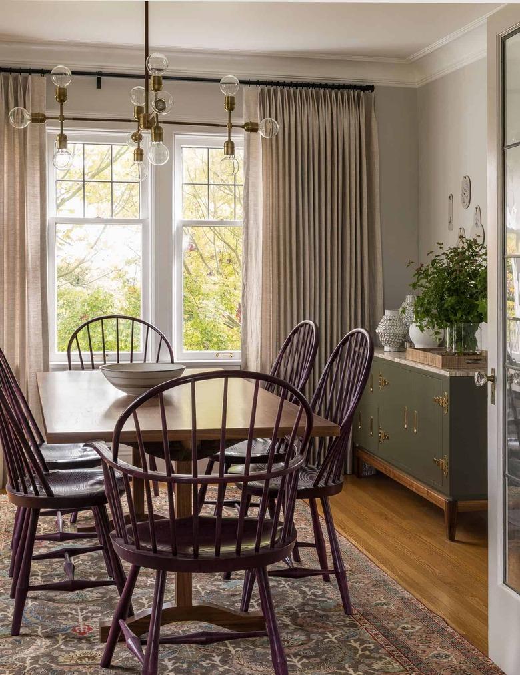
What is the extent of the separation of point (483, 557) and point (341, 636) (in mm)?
1153

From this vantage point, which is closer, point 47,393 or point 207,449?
point 207,449

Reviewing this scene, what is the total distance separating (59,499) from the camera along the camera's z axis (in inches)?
98.5

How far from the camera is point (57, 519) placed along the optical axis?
354 centimetres

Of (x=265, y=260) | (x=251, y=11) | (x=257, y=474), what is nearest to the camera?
(x=257, y=474)

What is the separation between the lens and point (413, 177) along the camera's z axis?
5277 mm

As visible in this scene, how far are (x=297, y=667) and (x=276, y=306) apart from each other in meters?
2.92

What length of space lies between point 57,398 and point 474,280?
2242 millimetres

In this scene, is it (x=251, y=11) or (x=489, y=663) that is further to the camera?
(x=251, y=11)

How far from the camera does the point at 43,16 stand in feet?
13.7

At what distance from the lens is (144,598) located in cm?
290

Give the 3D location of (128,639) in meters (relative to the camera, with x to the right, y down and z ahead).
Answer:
(-0.39, 0.90, 2.21)

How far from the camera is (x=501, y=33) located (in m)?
2.31

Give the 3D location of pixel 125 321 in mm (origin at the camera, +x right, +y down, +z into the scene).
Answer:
(-915, -107, 5086)

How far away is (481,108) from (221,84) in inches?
78.9

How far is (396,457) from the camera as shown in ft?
14.1

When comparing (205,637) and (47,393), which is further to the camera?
(47,393)

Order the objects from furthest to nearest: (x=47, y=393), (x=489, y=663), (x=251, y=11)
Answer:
(x=251, y=11), (x=47, y=393), (x=489, y=663)

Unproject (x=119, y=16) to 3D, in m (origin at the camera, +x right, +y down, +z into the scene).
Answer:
(-0.79, -1.80, 4.19)

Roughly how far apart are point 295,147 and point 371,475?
2267 millimetres

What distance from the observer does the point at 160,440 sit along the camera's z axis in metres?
2.18

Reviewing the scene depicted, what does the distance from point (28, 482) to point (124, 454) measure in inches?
86.3

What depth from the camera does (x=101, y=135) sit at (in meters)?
4.93
